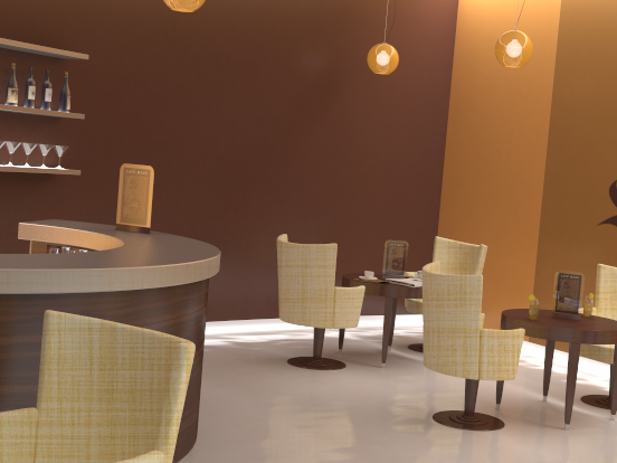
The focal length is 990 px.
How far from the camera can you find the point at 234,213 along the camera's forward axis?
911 cm

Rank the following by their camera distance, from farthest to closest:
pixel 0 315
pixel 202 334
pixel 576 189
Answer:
pixel 576 189 → pixel 202 334 → pixel 0 315

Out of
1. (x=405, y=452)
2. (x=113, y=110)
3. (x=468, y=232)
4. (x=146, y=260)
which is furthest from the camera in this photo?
(x=468, y=232)

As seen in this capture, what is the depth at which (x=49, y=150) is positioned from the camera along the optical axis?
744 cm

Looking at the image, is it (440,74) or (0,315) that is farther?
(440,74)

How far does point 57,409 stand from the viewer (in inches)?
140

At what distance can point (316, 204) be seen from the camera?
31.7 feet

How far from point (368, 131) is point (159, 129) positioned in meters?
2.37

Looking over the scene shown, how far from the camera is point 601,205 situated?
857cm

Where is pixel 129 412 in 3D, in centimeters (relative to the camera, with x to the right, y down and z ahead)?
(-63, 63, 353)

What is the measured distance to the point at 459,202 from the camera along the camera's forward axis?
10234 millimetres

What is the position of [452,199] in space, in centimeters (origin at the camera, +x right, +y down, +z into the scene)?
(151, -34, 1035)

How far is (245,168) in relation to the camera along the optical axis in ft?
29.9

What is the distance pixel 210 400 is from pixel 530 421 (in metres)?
2.15

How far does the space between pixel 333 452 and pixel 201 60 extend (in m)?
4.26

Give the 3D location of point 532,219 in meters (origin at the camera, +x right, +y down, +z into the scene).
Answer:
(2.13, -0.11, 9.31)

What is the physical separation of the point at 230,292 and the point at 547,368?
3162 millimetres

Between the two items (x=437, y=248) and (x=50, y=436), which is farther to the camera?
(x=437, y=248)

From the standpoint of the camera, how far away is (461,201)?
1022cm

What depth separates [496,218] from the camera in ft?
31.9

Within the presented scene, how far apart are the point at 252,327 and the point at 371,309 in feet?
4.51

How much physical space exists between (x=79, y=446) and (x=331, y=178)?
6.39 metres

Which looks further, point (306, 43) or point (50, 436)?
point (306, 43)
